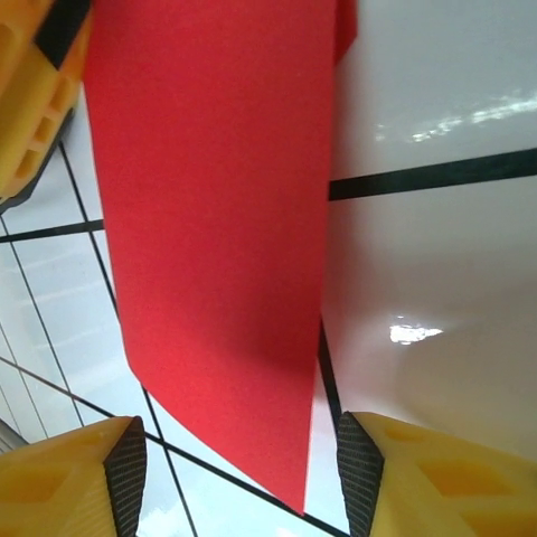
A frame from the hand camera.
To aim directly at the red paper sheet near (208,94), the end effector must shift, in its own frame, up.
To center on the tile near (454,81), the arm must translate right.
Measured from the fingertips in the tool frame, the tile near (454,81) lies 32 mm right, 69 mm up and 6 mm forward.
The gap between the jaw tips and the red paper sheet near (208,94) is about 76 mm.
